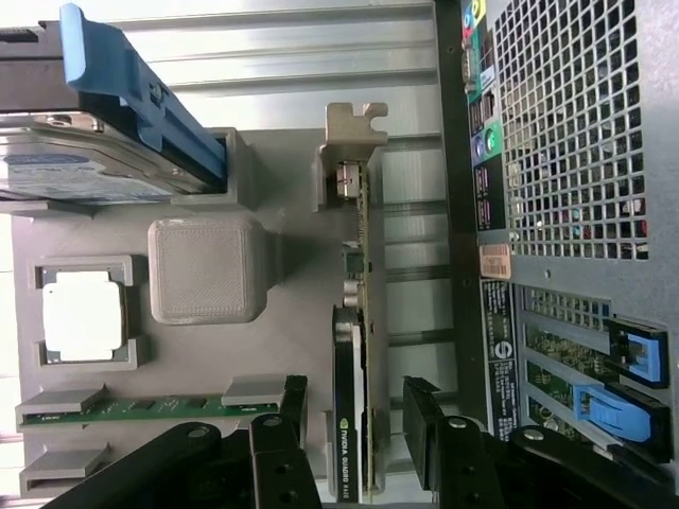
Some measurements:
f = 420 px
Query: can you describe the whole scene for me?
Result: a grey holder with computer parts in it, including a hard drive in a blue-handled caddy, a processor, a green memory stick and an nvidia quadro graphics card, sits beside an open-looking metal computer case. black gripper fingers reach in from the bottom, on either side of the graphics card.
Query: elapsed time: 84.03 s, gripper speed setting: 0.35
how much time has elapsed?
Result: 84.03 s have elapsed.
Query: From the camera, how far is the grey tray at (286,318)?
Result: approx. 24.9 cm
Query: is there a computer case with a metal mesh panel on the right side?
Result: yes, there's a metal case with a mesh panel on the right.
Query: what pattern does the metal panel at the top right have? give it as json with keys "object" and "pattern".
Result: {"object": "metal panel", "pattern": "grid of small holes"}
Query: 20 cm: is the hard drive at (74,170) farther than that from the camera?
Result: no
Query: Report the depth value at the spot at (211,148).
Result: approx. 18.6 cm
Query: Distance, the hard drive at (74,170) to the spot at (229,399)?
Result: approx. 13.7 cm
